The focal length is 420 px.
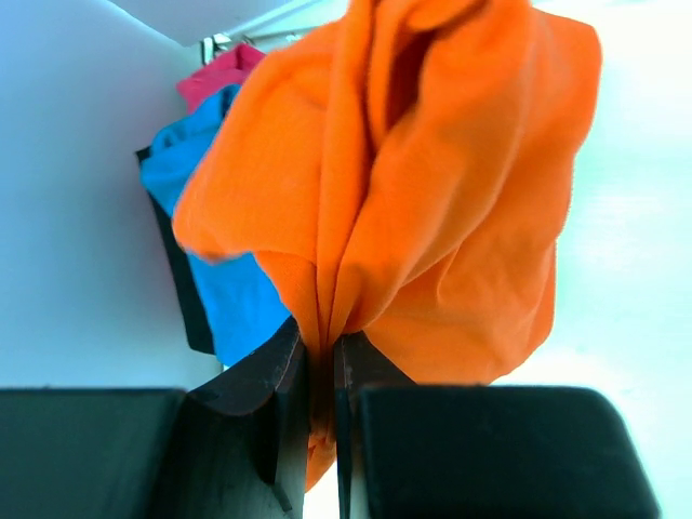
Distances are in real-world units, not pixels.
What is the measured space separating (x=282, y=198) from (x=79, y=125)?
0.298 meters

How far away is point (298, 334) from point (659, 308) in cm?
29.5

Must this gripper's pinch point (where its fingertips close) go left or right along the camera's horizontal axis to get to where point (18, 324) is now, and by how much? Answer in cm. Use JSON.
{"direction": "left", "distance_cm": 22.5}

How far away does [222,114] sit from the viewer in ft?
1.063

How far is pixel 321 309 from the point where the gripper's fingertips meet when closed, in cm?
3.4

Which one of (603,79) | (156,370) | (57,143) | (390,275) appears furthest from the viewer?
(156,370)

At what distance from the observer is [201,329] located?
38.2cm

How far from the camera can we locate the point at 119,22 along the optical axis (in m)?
0.367

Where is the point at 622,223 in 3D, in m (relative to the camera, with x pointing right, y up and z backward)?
(0.198, 0.030, -0.296)

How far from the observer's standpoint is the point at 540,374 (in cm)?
32.9

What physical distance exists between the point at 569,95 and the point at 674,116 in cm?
15.7

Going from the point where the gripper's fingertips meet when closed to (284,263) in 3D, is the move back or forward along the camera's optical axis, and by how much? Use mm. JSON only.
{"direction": "back", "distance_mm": 31}

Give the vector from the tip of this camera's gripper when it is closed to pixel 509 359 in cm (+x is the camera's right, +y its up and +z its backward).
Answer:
(9.6, -3.3, -7.7)

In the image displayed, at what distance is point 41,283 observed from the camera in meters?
0.312

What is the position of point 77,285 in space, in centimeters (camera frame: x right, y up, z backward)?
(-21.4, -1.6, -33.8)

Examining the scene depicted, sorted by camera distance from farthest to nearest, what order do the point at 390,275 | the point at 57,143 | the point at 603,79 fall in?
the point at 57,143, the point at 603,79, the point at 390,275

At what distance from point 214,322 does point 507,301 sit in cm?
24.1

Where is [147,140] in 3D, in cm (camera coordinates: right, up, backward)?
(-18.3, 11.9, -39.6)

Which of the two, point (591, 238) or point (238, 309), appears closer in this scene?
point (591, 238)

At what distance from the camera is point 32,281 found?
12.07 inches

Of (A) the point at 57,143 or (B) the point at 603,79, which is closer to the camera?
(B) the point at 603,79

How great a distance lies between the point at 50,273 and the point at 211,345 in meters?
0.139

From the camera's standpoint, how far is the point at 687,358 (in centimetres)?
29.0

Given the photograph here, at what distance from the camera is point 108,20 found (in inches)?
14.03

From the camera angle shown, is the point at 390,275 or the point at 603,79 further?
the point at 603,79

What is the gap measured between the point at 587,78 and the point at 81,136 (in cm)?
35.4

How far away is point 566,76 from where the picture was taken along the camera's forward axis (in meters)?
0.181
